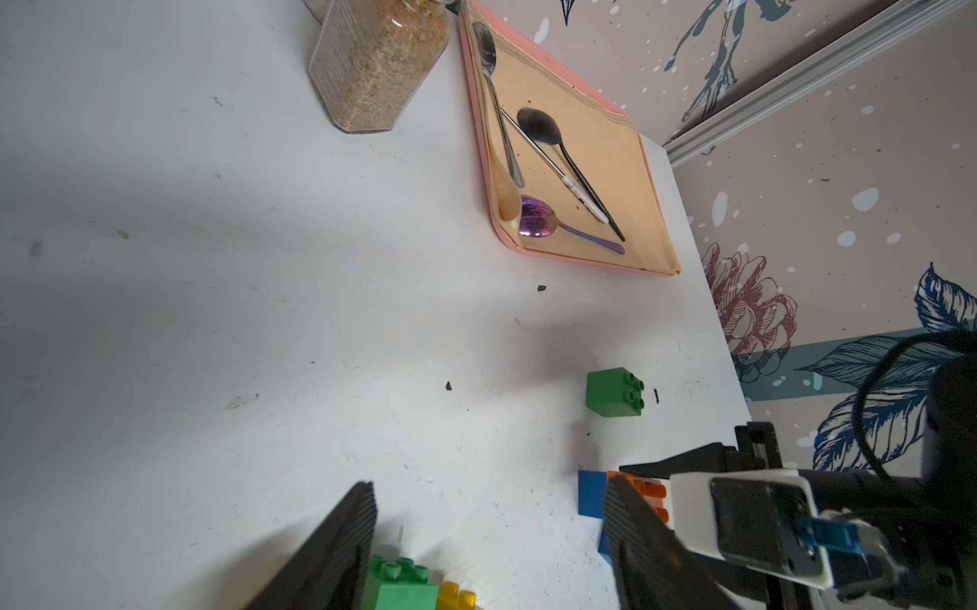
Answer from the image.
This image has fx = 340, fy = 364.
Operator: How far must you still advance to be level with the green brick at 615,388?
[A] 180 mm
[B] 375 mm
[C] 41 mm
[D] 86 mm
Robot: [A] 180 mm
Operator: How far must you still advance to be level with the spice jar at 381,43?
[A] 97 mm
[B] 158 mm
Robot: [B] 158 mm
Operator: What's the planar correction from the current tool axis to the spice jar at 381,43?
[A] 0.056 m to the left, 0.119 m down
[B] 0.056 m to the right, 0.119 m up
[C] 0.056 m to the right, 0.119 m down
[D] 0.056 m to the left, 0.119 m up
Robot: [D] 0.056 m to the left, 0.119 m up
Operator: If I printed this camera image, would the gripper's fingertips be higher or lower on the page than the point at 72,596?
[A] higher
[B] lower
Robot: [A] higher
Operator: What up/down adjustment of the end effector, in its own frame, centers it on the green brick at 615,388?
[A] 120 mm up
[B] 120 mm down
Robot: [B] 120 mm down
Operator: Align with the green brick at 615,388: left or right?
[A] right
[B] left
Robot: [A] right
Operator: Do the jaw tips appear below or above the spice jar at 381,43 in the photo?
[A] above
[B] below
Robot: [B] below
